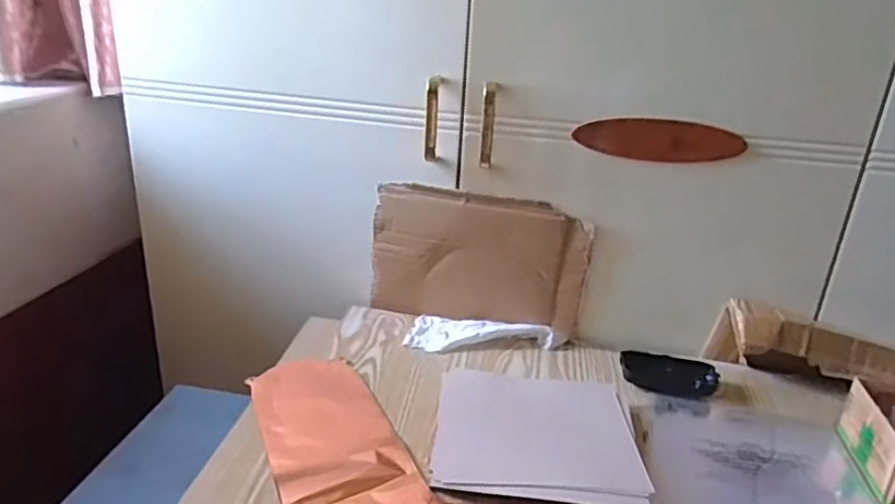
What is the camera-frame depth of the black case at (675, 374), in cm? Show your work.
Edges: (620, 365), (719, 382)
True span across the view ~ 12.2 cm
Apparent span = sqrt((719 - 620)**2 + (382 - 365)**2) = 100 px
Focal length ~ 650 px
Distance = focal length * true span / apparent span = 650 * 12.2 / 100 = 79.3 cm
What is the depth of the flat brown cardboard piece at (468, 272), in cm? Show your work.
Edges: (373, 235), (586, 276)
True span across the view ~ 27.9 cm
Apparent span = sqrt((586 - 373)**2 + (276 - 235)**2) = 217 px
Distance = focal length * true span / apparent span = 650 * 27.9 / 217 = 83.6 cm
